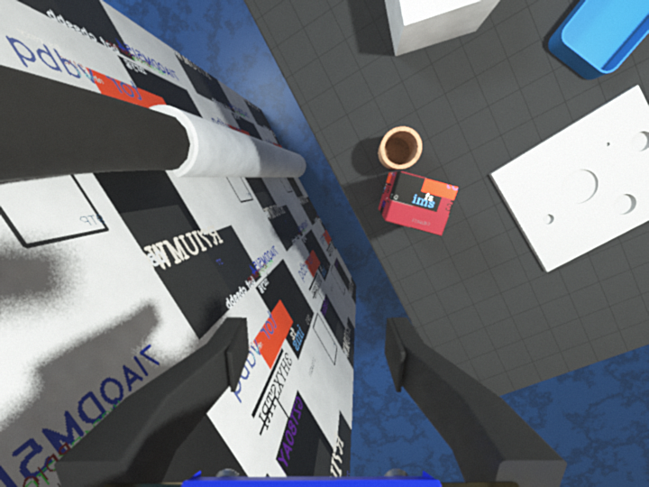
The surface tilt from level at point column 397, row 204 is 0°.
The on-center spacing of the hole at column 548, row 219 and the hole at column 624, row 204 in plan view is 8 cm.
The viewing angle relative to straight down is 14°.
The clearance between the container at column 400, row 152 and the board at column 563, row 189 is 9 cm.
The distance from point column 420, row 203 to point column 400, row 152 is 12 cm.
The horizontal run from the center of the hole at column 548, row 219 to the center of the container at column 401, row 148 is 20 cm.
